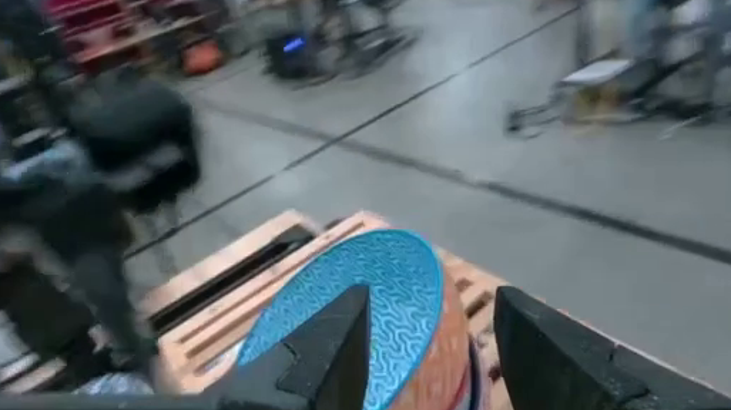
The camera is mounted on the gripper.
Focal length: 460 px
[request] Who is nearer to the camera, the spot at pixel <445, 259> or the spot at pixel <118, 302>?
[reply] The spot at pixel <118, 302>
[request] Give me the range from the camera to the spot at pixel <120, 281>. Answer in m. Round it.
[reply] 0.2 metres
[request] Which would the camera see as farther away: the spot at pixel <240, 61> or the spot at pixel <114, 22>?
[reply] The spot at pixel <240, 61>
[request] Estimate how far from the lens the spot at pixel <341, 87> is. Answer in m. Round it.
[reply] 4.8 metres
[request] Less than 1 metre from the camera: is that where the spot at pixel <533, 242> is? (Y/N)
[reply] N
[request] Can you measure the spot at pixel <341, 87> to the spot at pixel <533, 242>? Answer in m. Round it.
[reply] 3.3 metres
